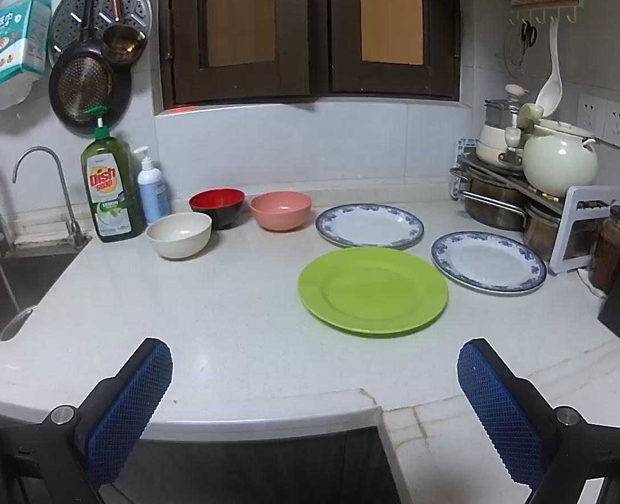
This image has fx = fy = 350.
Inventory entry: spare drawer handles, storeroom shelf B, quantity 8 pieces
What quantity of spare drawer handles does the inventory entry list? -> The entry lists 8 pieces.
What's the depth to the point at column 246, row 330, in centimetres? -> 43.2
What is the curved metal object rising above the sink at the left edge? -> A faucet
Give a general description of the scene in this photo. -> A white kitchen counter holds several bowls and plates in different colours, with a sink and bottles on the left. Pots sit on and under a rack on the right, and pans hang on the wall at the upper left. Two dark gripper fingers with blue pads reach in from the bottom.
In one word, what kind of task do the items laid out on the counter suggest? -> Tidying
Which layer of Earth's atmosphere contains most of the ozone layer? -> The stratosphere
